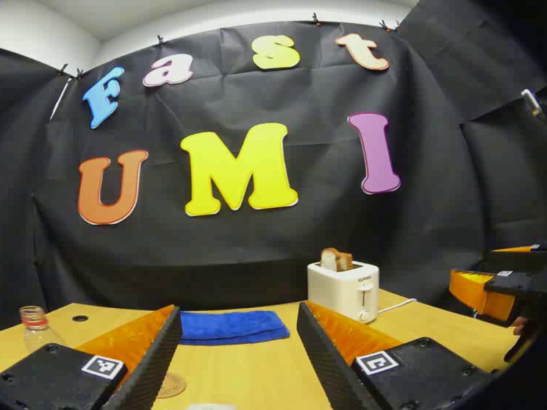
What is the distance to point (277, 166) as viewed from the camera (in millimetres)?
687

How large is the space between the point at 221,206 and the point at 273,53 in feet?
2.31

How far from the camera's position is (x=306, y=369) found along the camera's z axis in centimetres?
30.5

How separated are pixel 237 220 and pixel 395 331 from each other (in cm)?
52.3

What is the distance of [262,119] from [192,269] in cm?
56.4

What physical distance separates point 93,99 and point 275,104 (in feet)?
2.62

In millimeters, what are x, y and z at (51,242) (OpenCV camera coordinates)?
(-824, 155, 573)

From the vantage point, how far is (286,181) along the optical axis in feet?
2.25

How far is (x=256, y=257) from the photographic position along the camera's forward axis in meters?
0.65

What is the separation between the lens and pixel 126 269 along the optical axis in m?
0.60

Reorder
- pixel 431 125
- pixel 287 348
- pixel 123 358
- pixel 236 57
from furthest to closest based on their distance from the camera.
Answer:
1. pixel 236 57
2. pixel 431 125
3. pixel 287 348
4. pixel 123 358

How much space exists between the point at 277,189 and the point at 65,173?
2.627 ft

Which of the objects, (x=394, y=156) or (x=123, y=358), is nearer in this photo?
(x=123, y=358)

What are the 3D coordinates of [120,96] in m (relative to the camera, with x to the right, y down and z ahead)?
(-0.600, -0.516, 0.712)

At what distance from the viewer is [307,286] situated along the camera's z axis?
2.229 feet

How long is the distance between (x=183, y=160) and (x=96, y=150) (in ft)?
1.27

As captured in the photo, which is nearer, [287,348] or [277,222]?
[287,348]

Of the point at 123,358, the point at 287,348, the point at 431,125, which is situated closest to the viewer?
the point at 123,358

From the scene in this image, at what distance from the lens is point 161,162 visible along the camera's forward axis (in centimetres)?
67.1

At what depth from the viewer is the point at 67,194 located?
60.7 cm

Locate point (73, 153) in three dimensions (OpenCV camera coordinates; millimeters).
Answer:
(-771, -244, 654)

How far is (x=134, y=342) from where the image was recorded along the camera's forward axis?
81mm

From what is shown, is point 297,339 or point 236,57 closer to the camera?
point 297,339
